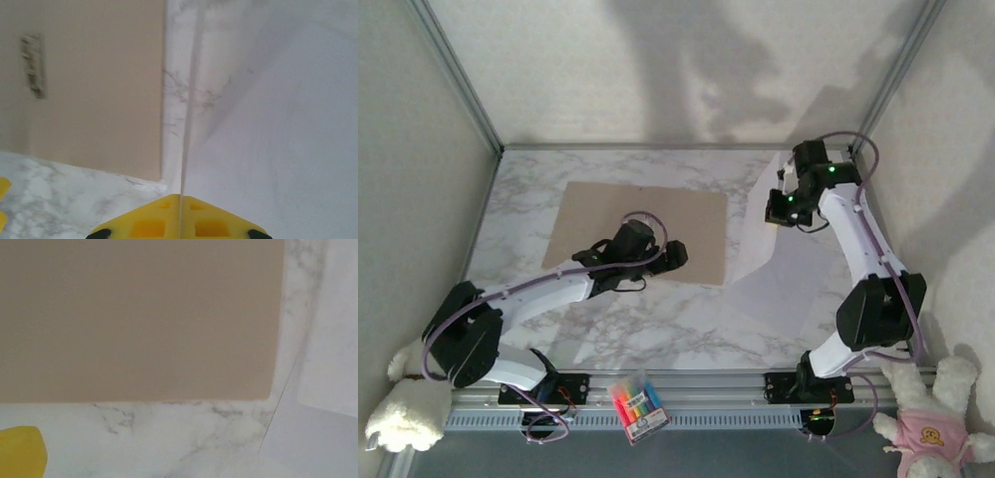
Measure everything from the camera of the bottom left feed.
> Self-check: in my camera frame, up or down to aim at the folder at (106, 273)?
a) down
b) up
b)
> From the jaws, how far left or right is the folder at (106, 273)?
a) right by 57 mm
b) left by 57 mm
b)
